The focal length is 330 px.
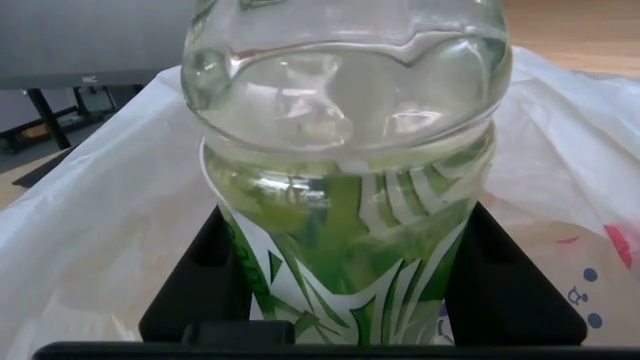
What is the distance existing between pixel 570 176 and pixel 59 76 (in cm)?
52.1

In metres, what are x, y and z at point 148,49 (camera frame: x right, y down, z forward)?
(-0.193, -0.148, 0.366)

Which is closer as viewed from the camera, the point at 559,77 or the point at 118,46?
the point at 559,77

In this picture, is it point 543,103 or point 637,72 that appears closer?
point 543,103

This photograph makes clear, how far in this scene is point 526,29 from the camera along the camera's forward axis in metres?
0.32

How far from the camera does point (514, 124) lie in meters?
0.17

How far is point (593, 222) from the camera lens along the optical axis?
0.549 feet

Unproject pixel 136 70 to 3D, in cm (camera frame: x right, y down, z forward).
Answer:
(-21.3, -12.9, 37.8)

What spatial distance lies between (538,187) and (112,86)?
0.45 meters

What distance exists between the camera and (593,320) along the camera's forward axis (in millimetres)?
177

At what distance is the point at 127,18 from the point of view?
0.36 m

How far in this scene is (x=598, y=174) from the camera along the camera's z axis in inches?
6.19

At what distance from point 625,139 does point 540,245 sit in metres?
0.07

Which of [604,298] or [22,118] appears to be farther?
[22,118]

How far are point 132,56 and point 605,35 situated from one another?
0.48 metres

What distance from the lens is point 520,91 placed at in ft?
0.54

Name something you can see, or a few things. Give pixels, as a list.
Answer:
- bottle (344, 200)
- bag (90, 220)

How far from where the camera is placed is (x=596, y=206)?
0.16 metres
